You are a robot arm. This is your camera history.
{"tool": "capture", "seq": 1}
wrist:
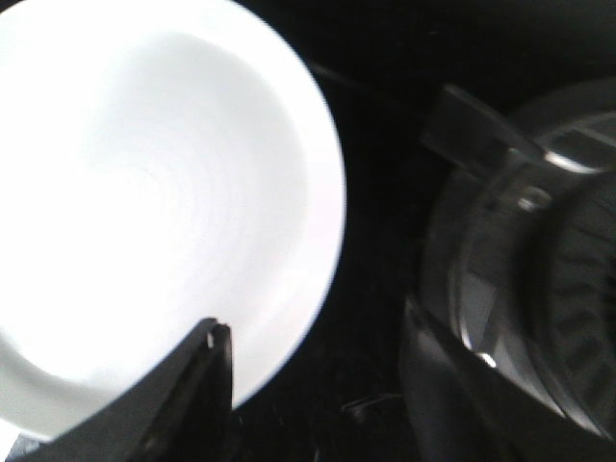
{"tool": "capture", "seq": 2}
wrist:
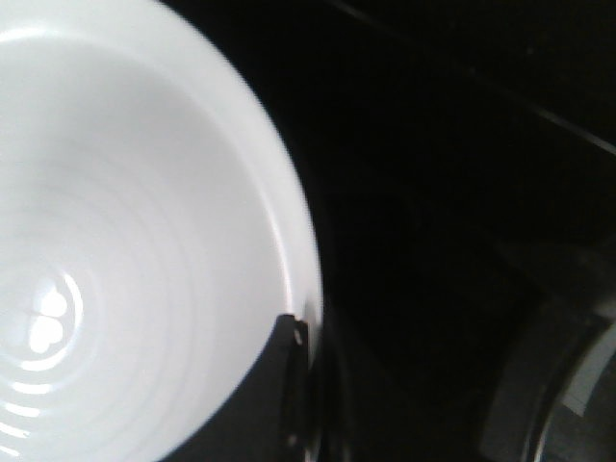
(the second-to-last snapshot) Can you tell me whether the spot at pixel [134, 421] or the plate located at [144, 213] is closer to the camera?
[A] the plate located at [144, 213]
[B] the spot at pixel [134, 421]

[B]

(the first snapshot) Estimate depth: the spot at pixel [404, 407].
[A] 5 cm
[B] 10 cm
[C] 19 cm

[C]

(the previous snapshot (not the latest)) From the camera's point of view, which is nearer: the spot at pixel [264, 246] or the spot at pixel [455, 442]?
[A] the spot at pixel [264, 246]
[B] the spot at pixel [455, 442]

[B]

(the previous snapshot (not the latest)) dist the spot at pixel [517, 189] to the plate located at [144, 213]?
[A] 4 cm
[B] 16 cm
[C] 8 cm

[B]

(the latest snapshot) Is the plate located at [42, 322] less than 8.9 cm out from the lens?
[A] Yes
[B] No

[B]

